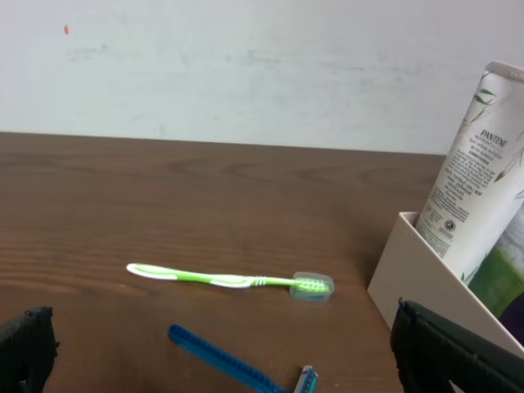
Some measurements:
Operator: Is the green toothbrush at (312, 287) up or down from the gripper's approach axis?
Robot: Down
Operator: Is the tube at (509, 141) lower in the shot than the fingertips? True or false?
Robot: False
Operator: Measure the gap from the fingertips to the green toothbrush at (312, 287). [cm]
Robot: Approx. 23.9 cm
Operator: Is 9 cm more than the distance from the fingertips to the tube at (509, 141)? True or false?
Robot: False
